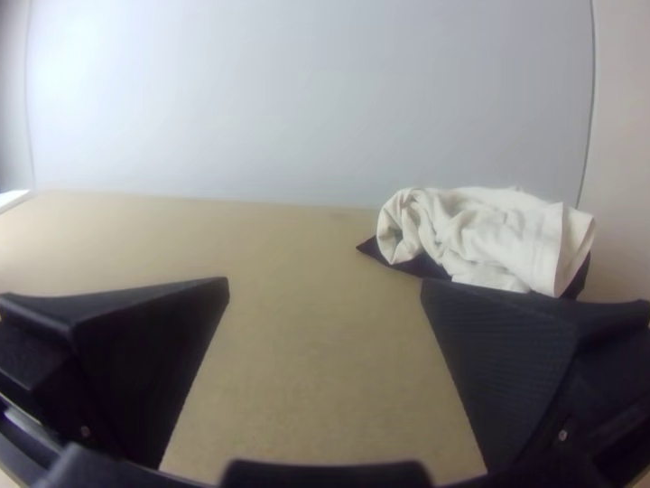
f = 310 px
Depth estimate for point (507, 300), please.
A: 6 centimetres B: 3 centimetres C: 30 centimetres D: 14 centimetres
A
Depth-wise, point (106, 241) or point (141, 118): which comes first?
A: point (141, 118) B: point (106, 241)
B
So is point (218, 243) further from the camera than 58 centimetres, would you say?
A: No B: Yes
A
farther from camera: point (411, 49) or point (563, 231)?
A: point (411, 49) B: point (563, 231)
A
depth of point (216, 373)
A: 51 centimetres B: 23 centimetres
B
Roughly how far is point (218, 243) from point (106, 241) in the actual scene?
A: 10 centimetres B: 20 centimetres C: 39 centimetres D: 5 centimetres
B
